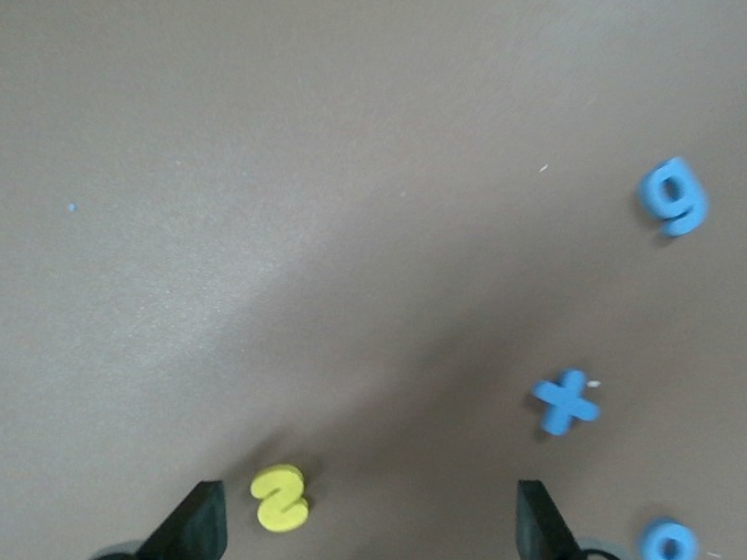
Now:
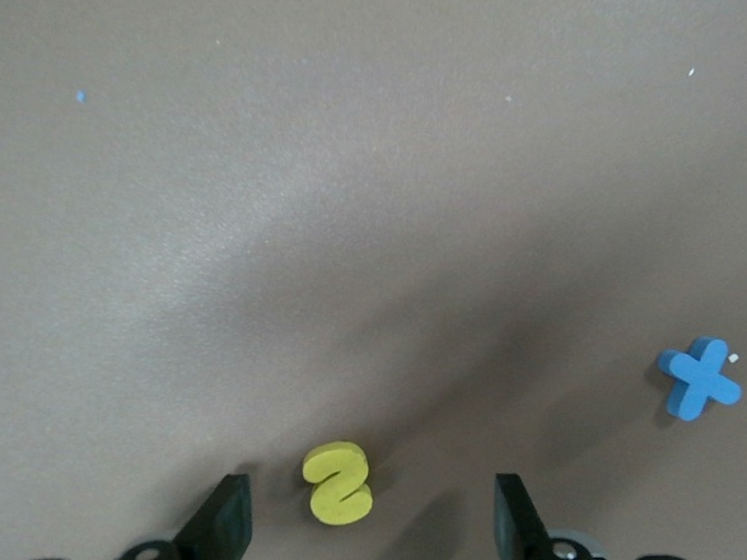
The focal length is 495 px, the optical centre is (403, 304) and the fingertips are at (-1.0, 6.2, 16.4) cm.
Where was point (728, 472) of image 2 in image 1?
[594, 475]
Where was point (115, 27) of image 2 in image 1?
[98, 155]
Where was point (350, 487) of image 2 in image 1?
[289, 500]
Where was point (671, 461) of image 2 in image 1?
[548, 468]
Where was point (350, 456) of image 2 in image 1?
[289, 476]
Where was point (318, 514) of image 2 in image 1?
[264, 523]
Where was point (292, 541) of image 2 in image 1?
[243, 545]
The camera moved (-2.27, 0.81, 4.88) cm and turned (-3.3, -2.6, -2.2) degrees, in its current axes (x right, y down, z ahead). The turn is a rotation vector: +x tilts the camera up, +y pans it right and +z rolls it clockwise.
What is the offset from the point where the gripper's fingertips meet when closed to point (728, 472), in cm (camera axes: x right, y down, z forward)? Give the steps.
In image 1: (594, 475)
Lens distortion: small
With the camera's turn undone = (594, 475) rotated by (3.3, 2.6, 2.2) degrees = (610, 454)
Disparity in x = 610 − 728 = -118 px
Pixels from centre = 610 − 403 = 207 px
Depth = (focal length × move right − pixels from centre × move ahead) / disparity = (495 × (-2.27) − 207 × 4.88) / (-118) = (-1123.65 − 1010.16) / (-118) = -2133.81 / (-118) = 18.1 cm
Right of the camera = (x − centre x) × depth / focal length = (728 − 403) × 18.1 / 495 = 11.9 cm
Down from the camera = (y − centre y) × depth / focal length = (472 − 304) × 18.1 / 495 = 6.1 cm
From the fingertips = (right, down, depth) − fingertips = (11.9, 6.1, 18.1) − (-1.0, 6.2, 16.4) = (12.9, -0.1, 1.7) cm
If I closed now, would that point be between the fingertips? no
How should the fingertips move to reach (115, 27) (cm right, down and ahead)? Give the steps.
In image 1: (98, 155)
Lens distortion: small
With the camera's turn undone = (98, 155) rotated by (3.3, 2.6, 2.2) degrees = (129, 117)
Disparity in y = 117 − 27 = 90 px
Pixels from centre = 117 − 304 = -187 px
Depth = (focal length × move down − pixels from centre × move ahead) / disparity = (495 × 0.81 − (-187) × 4.88) / 90 = (400.95 − (-912.56)) / 90 = 1313.51 / 90 = 14.6 cm
Right of the camera ≈ -8.6 cm
Down from the camera ≈ -8.3 cm
From the fingertips = (right, down, depth) − fingertips = (-8.6, -8.3, 14.6) − (-1.0, 6.2, 16.4) = (-7.6, -14.5, -1.8) cm
If I closed now, would that point be between the fingertips? no
